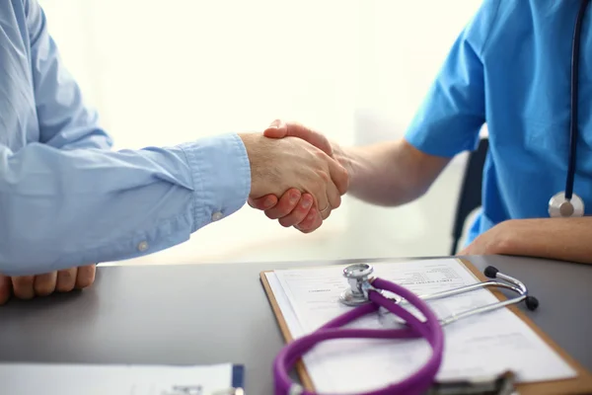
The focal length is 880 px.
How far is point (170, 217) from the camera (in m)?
0.93
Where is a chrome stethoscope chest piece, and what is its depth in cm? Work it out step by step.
Pixel: (357, 284)
Edge pixels: (352, 305), (361, 264)
Size in pixels = √((361 − 352)² + (305 − 264)²) = 42 px
Physical size ≈ 4.3 cm
Distance from the camera = focal length × physical size ÷ size in pixels = 880 × 4.3 ÷ 42 = 90.1 cm
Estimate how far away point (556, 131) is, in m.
1.15
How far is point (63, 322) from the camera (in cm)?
89.5
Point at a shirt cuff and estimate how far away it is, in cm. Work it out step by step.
Pixel: (217, 177)
Edge pixels: (214, 220), (222, 134)
Size in pixels = √((222 − 214)² + (220 − 134)²) = 86 px
Physical size ≈ 9.4 cm
Distance from the camera = focal length × physical size ÷ size in pixels = 880 × 9.4 ÷ 86 = 96.2 cm
